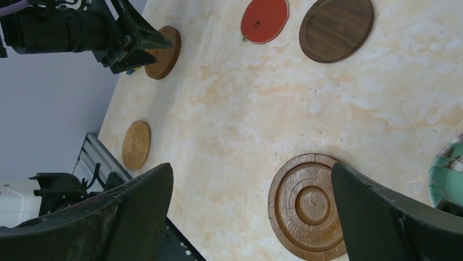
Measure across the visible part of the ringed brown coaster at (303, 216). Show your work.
Physical span: about 10.8 cm
Opposite edges: (299, 156), (310, 260)
Span in the image = sqrt((310 - 299)^2 + (260 - 156)^2) = 105 px
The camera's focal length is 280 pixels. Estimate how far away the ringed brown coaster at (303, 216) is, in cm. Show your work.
Distance = focal length * physical span / span in the image = 280 * 10.8 / 105 = 28.8 cm
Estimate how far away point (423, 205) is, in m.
0.091
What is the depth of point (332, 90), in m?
0.310
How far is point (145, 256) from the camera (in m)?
0.110
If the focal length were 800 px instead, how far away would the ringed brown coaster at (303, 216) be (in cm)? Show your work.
Distance = focal length * physical span / span in the image = 800 * 10.8 / 105 = 82.3 cm
